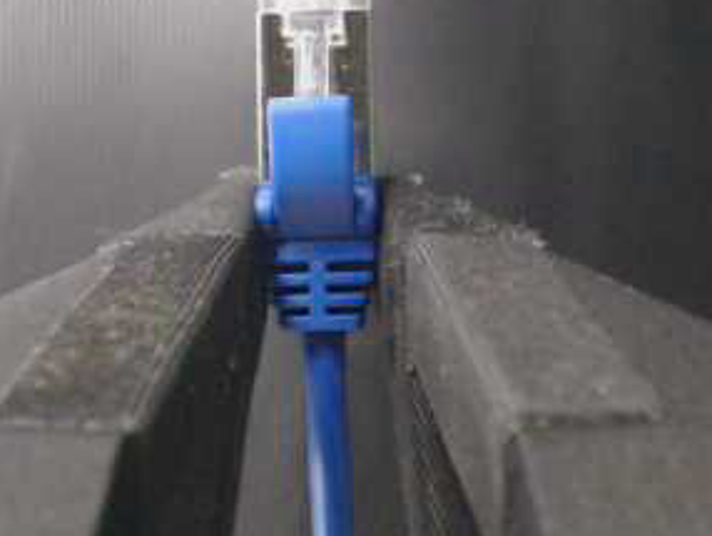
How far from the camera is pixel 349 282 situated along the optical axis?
0.505ft

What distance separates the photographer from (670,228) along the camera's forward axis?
159mm

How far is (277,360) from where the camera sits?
166 millimetres

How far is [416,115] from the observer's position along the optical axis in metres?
0.163

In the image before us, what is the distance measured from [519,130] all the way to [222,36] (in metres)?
0.032

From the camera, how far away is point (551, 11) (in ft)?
0.535

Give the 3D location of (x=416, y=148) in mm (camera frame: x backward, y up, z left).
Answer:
(-163, 12, -6)

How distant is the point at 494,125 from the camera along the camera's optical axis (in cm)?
16.1

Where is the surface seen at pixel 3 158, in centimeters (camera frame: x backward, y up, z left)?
(-16.6, 1.1, 3.6)

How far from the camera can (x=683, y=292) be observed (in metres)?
0.159

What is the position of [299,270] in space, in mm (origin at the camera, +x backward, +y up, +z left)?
(-155, 0, 5)

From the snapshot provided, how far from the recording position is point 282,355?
171 millimetres

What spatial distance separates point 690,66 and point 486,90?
0.020 metres

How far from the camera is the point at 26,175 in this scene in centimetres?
16.6
